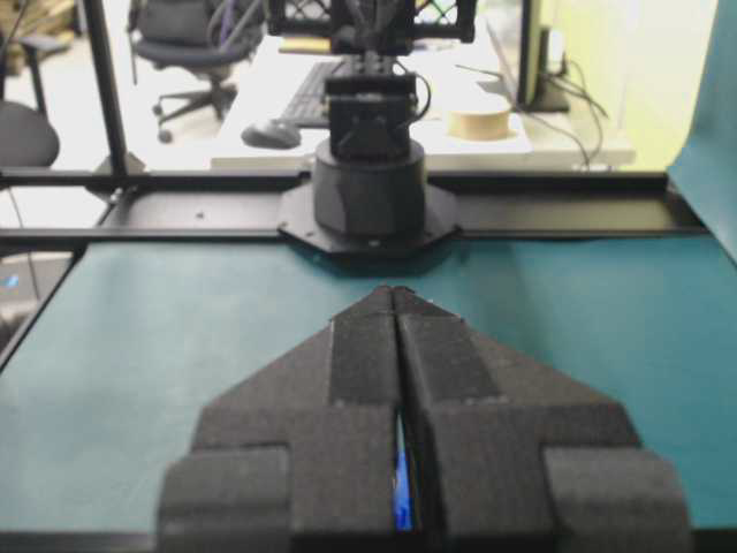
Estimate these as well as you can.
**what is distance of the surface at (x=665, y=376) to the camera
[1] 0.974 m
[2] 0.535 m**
[2] 0.535 m

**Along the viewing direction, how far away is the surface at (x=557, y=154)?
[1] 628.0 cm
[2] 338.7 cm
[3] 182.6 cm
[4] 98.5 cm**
[4] 98.5 cm

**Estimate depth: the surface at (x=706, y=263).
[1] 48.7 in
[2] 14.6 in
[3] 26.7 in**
[3] 26.7 in

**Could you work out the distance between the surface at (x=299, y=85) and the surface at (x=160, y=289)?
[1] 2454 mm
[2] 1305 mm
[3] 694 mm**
[3] 694 mm

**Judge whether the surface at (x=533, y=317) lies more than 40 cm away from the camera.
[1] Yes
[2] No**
[1] Yes

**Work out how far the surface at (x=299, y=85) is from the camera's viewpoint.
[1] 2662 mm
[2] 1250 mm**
[2] 1250 mm

